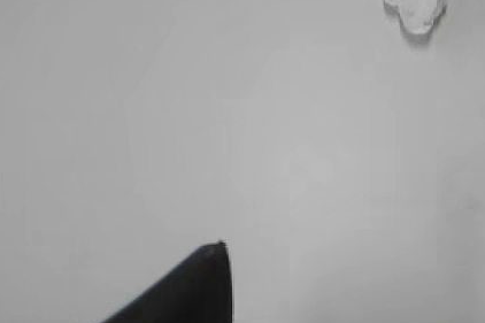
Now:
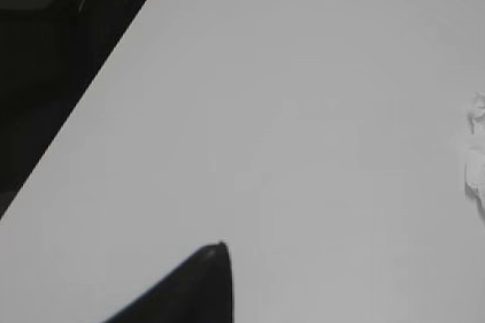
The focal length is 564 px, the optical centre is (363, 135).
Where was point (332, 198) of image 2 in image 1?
[223, 39]
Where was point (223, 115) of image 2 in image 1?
out of view
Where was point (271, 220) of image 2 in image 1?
[152, 78]
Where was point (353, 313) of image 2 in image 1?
[267, 176]
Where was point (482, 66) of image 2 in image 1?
out of view
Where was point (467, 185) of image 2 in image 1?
[385, 2]
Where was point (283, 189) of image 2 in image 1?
[159, 36]
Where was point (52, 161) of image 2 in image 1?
out of view
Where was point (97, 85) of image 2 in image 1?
out of view
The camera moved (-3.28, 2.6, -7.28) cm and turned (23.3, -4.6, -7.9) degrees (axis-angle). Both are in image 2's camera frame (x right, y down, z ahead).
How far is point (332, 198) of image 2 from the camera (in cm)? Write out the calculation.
In image 1: (223, 39)
Lens distortion: small
With the camera's turn undone = (223, 39) rotated by (-23.3, 4.6, 7.9) degrees = (268, 256)
Disparity in x = 268 − 332 = -64 px
Pixels from centre = 268 − 363 = -95 px
Depth = (focal length × move right − pixels from centre × move ahead) ÷ disparity = (564 × (-3.28) − (-95) × (-7.28)) ÷ (-64) = (-1849.92 − 691.6) ÷ (-64) = -2541.52 ÷ (-64) = 39.7 cm
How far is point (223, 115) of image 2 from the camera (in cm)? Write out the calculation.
In image 1: out of view, so can't triangulate
Depth ≈ 45.0 cm
